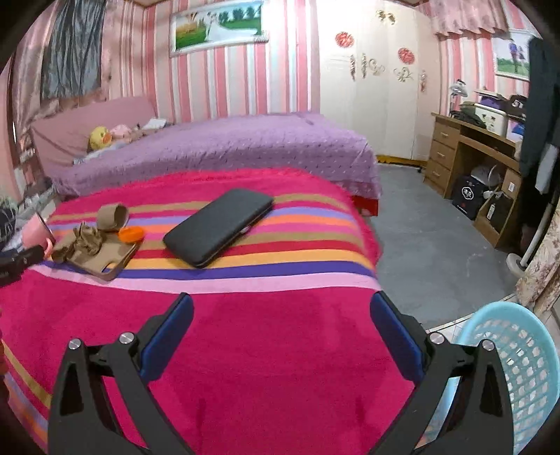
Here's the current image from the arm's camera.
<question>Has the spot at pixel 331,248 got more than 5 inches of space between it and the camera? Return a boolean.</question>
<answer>true</answer>
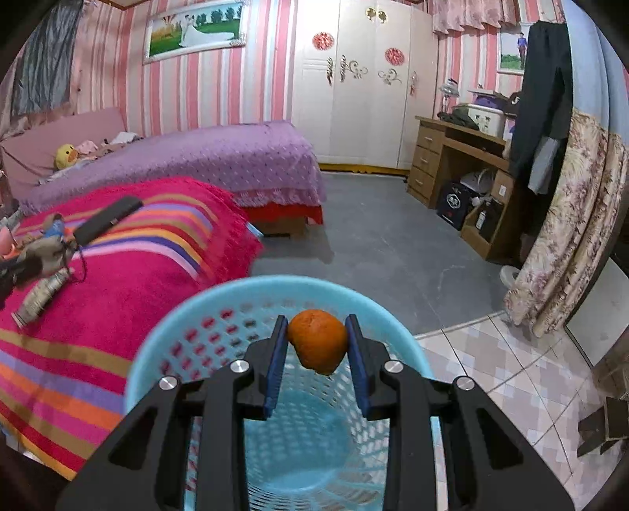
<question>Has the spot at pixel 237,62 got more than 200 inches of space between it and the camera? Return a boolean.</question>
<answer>false</answer>
